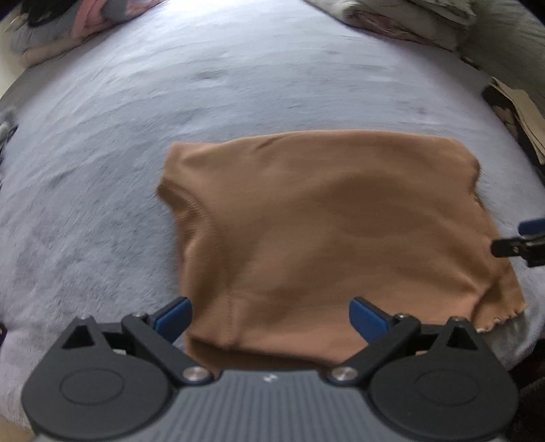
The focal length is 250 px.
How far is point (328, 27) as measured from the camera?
1.590 ft

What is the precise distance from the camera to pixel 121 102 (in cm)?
32.1

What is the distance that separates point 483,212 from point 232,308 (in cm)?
28.6

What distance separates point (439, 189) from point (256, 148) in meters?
0.194

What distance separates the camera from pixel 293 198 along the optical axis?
21.0 cm

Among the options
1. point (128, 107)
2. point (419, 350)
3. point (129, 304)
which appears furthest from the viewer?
point (128, 107)

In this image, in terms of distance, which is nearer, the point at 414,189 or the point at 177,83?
the point at 414,189

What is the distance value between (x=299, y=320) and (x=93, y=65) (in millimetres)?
763

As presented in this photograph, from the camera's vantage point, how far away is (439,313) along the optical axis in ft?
0.592

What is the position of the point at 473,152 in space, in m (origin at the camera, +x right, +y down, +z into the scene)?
(0.317, -0.134, 0.285)

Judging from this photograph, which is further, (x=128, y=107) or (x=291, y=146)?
(x=128, y=107)

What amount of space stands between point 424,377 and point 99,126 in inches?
17.29

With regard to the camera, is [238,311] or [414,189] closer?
[238,311]

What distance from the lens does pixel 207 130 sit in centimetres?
28.2

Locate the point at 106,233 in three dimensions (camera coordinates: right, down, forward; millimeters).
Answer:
(-167, -5, 220)

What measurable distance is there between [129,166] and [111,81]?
30.0 cm

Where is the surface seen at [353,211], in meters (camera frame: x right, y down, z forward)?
(0.071, -0.024, 0.210)

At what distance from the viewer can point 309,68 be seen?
359mm

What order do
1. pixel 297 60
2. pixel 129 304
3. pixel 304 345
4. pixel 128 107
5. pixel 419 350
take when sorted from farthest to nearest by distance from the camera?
pixel 297 60
pixel 128 107
pixel 129 304
pixel 304 345
pixel 419 350

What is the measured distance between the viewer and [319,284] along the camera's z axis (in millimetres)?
189

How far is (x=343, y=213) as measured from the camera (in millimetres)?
208

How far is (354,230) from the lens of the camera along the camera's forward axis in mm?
206

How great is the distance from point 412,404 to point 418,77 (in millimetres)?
570
